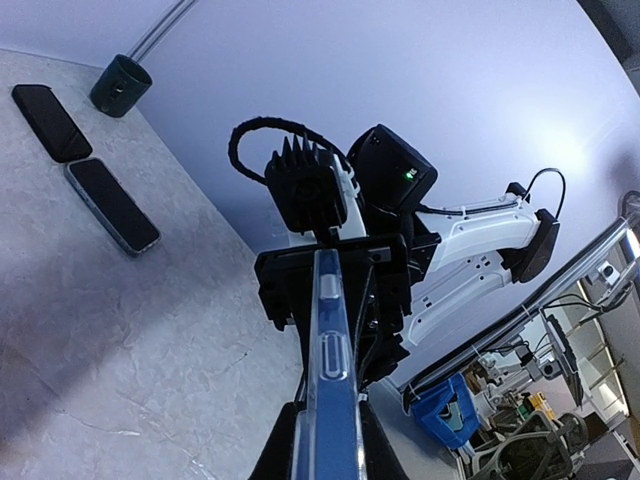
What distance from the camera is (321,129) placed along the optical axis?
0.678 meters

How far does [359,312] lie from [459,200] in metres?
0.563

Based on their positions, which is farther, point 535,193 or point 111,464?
point 535,193

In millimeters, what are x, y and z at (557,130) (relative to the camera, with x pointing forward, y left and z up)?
(604, -498, 232)

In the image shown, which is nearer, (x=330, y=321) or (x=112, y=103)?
(x=330, y=321)

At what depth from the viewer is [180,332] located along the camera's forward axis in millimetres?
373

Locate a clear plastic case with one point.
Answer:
(330, 350)

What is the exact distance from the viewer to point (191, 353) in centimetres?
36.4

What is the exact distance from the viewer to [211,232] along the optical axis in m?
0.581

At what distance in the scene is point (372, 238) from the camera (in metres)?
0.227

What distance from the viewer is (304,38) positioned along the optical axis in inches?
25.06

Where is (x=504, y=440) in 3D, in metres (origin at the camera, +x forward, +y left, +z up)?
(1.826, -1.191, -1.296)

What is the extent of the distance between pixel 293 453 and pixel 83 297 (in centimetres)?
31.2

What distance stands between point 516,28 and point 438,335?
0.695 metres

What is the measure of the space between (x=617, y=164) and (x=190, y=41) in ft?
3.305

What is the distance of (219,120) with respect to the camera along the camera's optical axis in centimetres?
70.0

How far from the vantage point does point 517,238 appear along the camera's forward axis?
1.291 feet

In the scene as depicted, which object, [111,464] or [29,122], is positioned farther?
[29,122]
